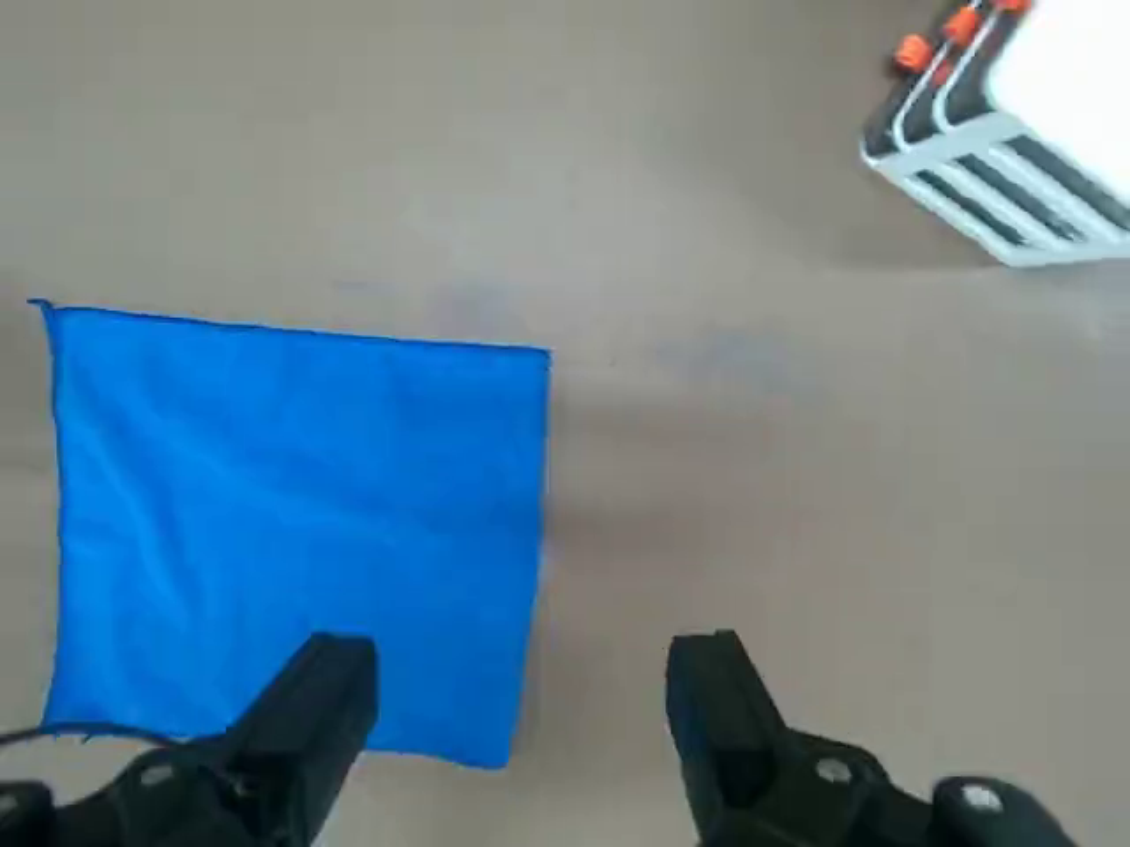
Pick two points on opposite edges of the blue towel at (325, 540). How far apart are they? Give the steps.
Actual size ≈ 37.7 cm
Opposite edges: (60, 515), (536, 560)
Size in the image = √((536 − 60)² + (560 − 515)²) = 478 px
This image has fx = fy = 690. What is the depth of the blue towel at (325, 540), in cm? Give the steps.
Distance = focal length × actual size / size in the image = 690 × 37.7 / 478 = 54.4 cm
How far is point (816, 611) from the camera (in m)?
0.57
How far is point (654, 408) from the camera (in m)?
0.53
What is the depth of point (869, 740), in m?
0.59
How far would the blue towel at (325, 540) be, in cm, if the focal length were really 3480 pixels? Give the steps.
Distance = focal length × actual size / size in the image = 3480 × 37.7 / 478 = 274.5 cm
